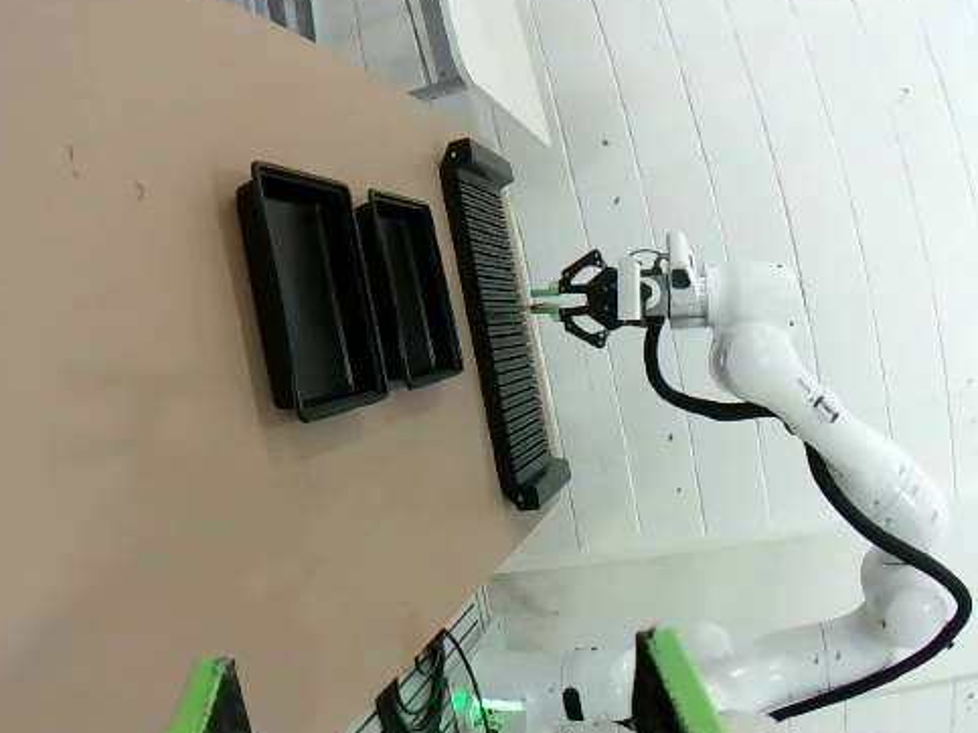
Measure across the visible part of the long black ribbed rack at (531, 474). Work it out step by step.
Physical span ≈ 47.0 cm
Edges: (469, 140), (540, 506)
Apparent span = √((540 − 469)² + (506 − 140)²) = 373 px
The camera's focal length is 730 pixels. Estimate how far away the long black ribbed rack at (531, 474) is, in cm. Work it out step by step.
Distance from the camera = focal length × physical span / apparent span = 730 × 47.0 / 373 = 92.0 cm
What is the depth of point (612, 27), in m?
1.837
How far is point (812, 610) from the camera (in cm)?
188.0
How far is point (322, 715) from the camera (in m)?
0.508
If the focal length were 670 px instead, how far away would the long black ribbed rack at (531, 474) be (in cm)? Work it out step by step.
Distance from the camera = focal length × physical span / apparent span = 670 × 47.0 / 373 = 84.4 cm
